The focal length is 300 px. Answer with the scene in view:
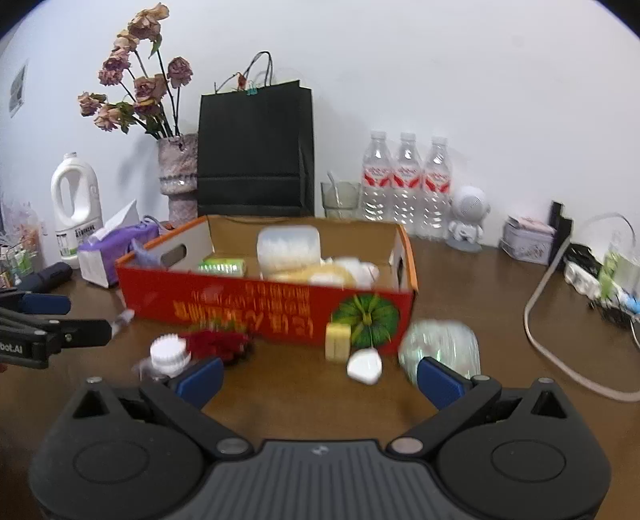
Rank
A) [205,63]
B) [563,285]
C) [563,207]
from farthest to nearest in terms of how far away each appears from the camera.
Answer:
1. [205,63]
2. [563,207]
3. [563,285]

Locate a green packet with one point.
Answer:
(222, 266)

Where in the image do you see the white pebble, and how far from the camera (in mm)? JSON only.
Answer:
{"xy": [364, 366], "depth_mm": 240}

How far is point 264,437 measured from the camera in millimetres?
187

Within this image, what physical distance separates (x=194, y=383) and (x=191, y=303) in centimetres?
19.9

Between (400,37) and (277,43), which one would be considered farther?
(277,43)

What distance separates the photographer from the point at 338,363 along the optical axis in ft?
0.859

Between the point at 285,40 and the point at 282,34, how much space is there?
2.1cm

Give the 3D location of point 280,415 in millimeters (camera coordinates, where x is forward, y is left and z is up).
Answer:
(208, 31, -95)

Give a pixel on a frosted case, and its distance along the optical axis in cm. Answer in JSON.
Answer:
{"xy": [288, 246], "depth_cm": 30.1}

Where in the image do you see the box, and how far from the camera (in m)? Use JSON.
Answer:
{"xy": [280, 304], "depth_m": 0.262}

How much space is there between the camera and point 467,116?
0.506m

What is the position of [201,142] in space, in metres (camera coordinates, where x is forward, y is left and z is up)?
(0.570, 0.268, 0.324)

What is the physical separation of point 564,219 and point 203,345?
665mm

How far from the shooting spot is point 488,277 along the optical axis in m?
0.444

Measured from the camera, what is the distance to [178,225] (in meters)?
0.685

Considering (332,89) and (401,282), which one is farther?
(332,89)

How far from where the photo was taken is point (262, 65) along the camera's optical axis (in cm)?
55.8

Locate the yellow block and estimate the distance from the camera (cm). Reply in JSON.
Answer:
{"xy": [337, 340], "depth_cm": 25.4}

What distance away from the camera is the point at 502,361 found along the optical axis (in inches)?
10.07

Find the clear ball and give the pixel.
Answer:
[440,350]

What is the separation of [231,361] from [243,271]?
178mm

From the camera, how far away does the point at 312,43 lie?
51.4 centimetres
